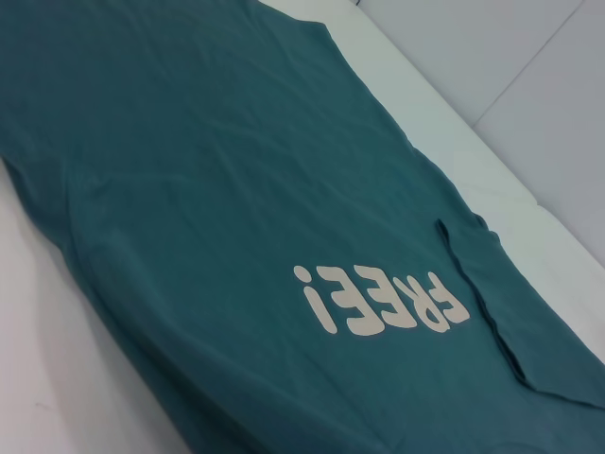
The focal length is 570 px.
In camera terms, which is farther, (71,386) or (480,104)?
(480,104)

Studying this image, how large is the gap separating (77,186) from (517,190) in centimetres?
73.0

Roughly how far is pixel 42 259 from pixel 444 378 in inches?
9.65

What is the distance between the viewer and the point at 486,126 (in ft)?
3.23

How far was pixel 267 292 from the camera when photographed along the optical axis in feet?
1.05

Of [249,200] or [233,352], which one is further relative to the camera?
[249,200]

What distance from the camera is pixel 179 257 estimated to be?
29.7cm

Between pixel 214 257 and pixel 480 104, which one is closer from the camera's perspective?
pixel 214 257

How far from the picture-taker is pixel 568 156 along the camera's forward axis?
88.5 centimetres

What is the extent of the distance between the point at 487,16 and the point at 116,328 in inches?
37.28

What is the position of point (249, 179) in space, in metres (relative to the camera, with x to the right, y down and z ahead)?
(-0.033, -0.036, 0.401)

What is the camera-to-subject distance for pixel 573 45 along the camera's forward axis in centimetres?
89.3

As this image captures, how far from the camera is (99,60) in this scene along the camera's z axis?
0.40m

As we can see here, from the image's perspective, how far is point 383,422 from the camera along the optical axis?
0.973ft

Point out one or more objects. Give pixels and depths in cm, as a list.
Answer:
- shirt [236,189]: 38.1 cm

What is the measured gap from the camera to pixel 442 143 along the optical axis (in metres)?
0.81

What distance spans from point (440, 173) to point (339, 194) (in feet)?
0.73

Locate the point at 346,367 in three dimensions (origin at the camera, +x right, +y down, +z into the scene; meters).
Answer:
(0.027, 0.074, 0.311)
